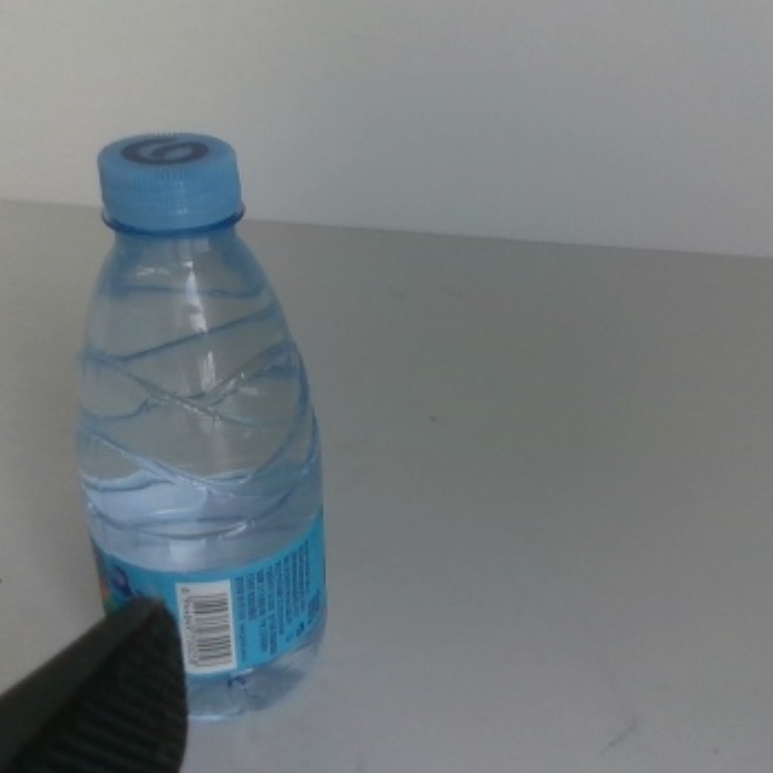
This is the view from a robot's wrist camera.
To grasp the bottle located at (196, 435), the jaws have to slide left.
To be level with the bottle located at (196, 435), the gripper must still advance 12.4 centimetres.
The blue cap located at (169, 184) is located 13.9 centimetres from the end effector's fingertips.
